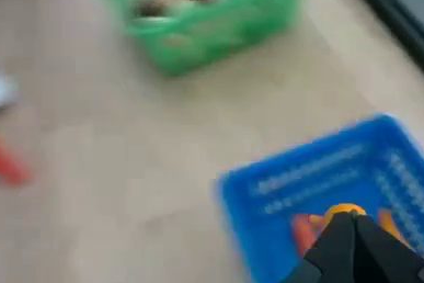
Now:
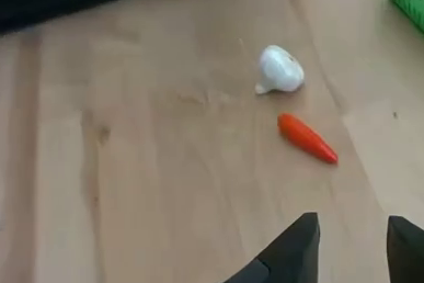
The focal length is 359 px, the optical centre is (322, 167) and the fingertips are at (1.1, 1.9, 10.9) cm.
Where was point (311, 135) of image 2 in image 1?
[4, 155]
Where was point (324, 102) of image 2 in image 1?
[29, 123]
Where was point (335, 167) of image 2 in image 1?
[26, 185]
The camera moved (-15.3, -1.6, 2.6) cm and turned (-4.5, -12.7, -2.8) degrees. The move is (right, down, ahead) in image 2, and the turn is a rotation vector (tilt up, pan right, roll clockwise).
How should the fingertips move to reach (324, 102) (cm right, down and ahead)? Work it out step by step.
Match in image 1: (29, 123)
Lens distortion: small
With the camera's turn undone = (29, 123) rotated by (4.5, 12.7, 2.8) degrees = (143, 91)
Parallax in x = 143 - 324 = -181 px
Pixels from centre = 143 - 322 = -179 px
Depth = (focal length * move right - pixels from centre * move ahead) / parallax = (359 * (-15.3) - (-179) * 2.6) / (-181) = (-5492.7 - (-465.4)) / (-181) = -5027.3 / (-181) = 27.8 cm
Right of the camera = (x - centre x) * depth / focal length = (324 - 322) * 27.8 / 359 = 0.2 cm
Down from the camera = (y - centre y) * depth / focal length = (102 - 167) * 27.8 / 359 = -5.0 cm
From the fingertips = (right, down, depth) - fingertips = (0.2, -5.0, 27.8) - (1.1, 1.9, 10.9) = (-0.9, -6.9, 16.9) cm
Would the fingertips close on that exact spot? no
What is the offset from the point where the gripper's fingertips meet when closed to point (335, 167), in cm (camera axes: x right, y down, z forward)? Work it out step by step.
Match in image 1: (26, 185)
Lens distortion: small
With the camera's turn undone = (26, 185) rotated by (4.5, 12.7, 2.8) degrees = (141, 145)
Parallax in x = 141 - 335 = -194 px
Pixels from centre = 141 - 322 = -181 px
Depth = (focal length * move right - pixels from centre * move ahead) / parallax = (359 * (-15.3) - (-181) * 2.6) / (-194) = (-5492.7 - (-470.6)) / (-194) = -5022.1 / (-194) = 25.9 cm
Right of the camera = (x - centre x) * depth / focal length = (335 - 322) * 25.9 / 359 = 0.9 cm
Down from the camera = (y - centre y) * depth / focal length = (167 - 167) * 25.9 / 359 = 0.0 cm
From the fingertips = (right, down, depth) - fingertips = (0.9, 0.0, 25.9) - (1.1, 1.9, 10.9) = (-0.2, -1.9, 15.0) cm
Would the fingertips close on that exact spot? no
